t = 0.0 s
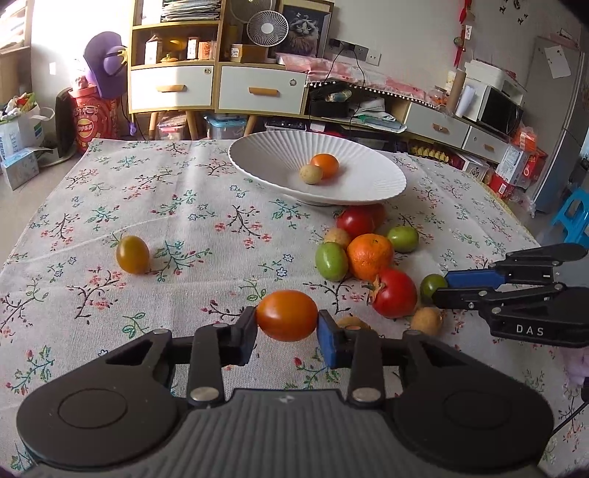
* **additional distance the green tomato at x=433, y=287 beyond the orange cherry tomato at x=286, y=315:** 6.6cm
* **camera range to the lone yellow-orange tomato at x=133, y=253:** 18.8cm
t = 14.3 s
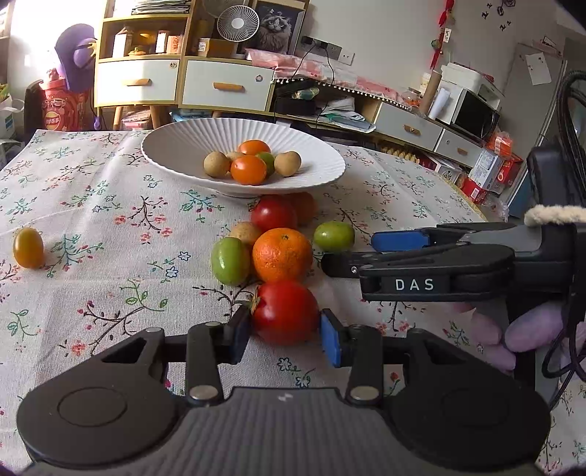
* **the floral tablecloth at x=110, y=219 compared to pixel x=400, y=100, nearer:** the floral tablecloth at x=110, y=219
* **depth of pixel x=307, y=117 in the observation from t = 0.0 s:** 110.6cm
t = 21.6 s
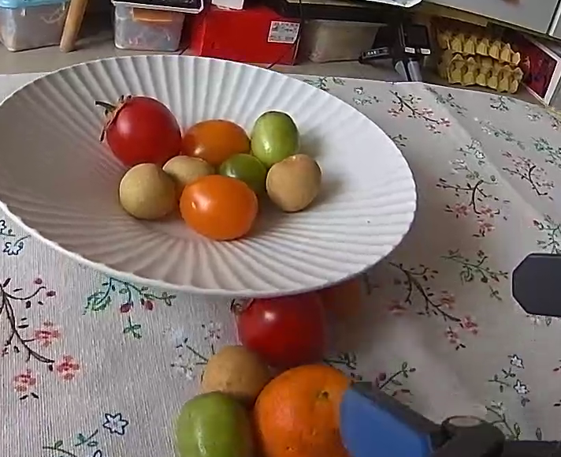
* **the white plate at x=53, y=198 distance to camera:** 24.4cm
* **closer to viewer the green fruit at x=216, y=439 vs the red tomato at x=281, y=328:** the green fruit
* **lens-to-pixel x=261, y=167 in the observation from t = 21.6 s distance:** 29.1cm
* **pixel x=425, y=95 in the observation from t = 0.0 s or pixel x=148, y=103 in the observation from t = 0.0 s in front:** pixel x=148, y=103 in the observation from t = 0.0 s
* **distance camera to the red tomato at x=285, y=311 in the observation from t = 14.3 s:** 13.4cm
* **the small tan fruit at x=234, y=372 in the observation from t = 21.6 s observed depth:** 20.8cm
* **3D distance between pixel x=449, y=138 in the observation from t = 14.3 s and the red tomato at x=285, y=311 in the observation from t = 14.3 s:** 168.8cm
